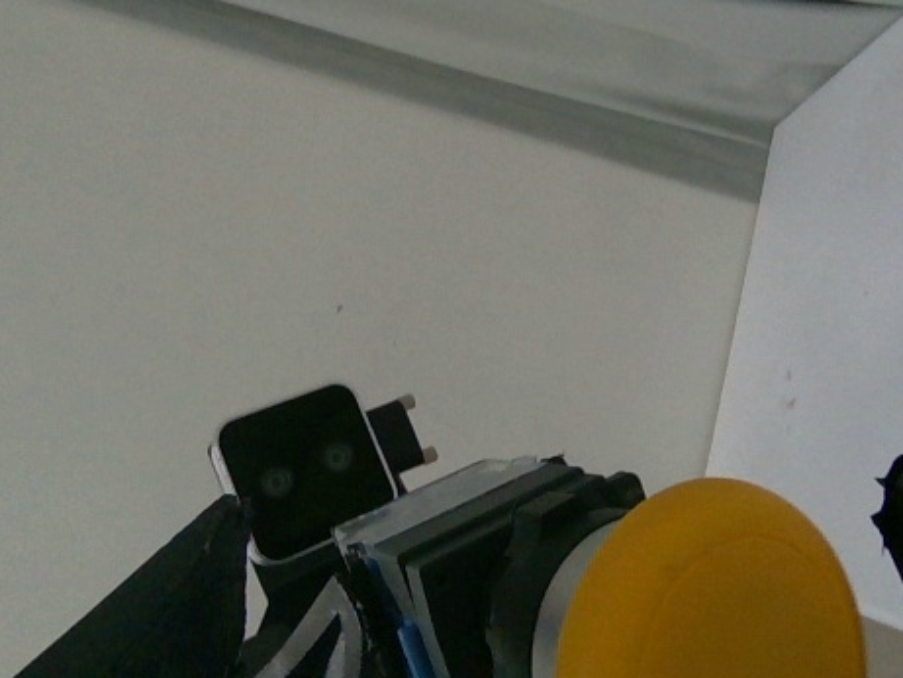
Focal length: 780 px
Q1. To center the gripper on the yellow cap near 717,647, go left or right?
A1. right

